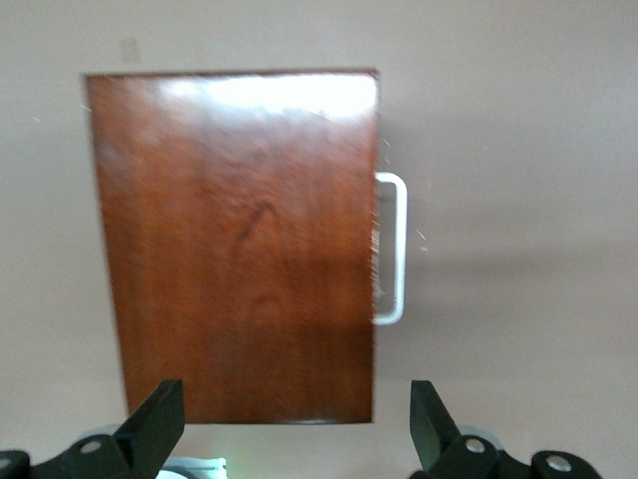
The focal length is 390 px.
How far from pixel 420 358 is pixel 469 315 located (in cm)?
10.1

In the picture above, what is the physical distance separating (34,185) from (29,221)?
0.06 meters

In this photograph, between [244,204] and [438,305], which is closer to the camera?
[244,204]

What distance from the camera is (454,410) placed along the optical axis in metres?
0.62

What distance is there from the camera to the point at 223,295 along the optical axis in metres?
0.37

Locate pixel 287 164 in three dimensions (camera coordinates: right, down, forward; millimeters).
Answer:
(-31, -71, 345)

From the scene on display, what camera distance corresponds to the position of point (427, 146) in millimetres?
542

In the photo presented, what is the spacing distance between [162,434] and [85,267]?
0.55 m

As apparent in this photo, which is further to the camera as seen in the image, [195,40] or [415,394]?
[195,40]

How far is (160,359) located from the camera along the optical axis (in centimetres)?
38.6

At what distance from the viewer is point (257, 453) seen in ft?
2.11

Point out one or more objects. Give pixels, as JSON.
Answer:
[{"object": "handle", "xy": [401, 249]}]

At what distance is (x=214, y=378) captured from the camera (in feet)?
1.28

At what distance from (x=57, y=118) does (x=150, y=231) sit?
32.7 cm

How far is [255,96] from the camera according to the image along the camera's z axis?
33.4 centimetres

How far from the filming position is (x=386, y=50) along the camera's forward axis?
518mm

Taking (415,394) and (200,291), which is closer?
(415,394)

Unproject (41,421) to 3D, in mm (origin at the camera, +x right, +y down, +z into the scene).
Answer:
(-468, 296, 638)
